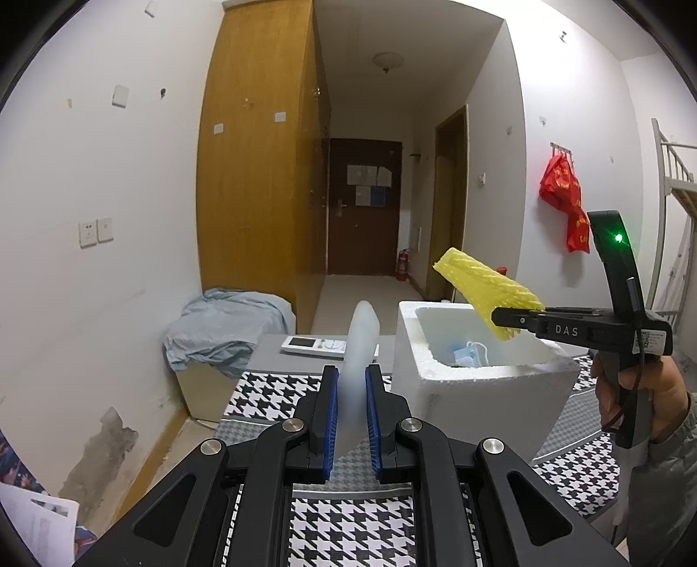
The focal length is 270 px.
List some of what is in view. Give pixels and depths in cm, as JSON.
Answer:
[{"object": "translucent white foam sheet", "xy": [360, 349], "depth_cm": 13.0}]

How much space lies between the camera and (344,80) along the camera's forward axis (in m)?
2.317

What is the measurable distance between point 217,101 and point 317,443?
5.652 ft

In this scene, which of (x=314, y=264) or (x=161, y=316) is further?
(x=314, y=264)

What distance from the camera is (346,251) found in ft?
12.984

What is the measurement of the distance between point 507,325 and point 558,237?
5.268 ft

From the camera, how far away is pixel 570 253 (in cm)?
129.8

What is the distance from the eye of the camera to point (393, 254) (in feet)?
13.088

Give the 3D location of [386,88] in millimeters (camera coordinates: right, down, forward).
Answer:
(443, -2633, 2482)

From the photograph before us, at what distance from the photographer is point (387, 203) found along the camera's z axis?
146.40 inches

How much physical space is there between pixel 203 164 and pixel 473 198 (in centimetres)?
191.0

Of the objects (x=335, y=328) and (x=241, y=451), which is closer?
(x=241, y=451)

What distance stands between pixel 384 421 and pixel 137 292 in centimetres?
118.5

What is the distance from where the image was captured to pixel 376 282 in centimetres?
375.9

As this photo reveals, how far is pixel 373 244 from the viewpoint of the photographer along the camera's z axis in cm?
393.2

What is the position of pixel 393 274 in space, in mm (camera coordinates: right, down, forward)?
(664, -441, 4086)

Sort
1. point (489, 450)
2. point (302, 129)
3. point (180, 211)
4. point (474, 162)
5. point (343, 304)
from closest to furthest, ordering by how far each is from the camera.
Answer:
point (489, 450), point (180, 211), point (302, 129), point (474, 162), point (343, 304)

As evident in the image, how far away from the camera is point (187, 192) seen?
117.2cm
